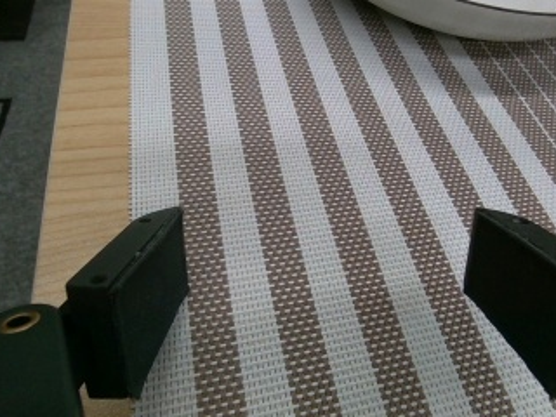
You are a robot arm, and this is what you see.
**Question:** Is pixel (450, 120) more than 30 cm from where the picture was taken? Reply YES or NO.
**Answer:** NO

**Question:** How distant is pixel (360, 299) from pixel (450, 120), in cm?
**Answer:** 8.7

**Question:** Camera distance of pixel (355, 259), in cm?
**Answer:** 11.3

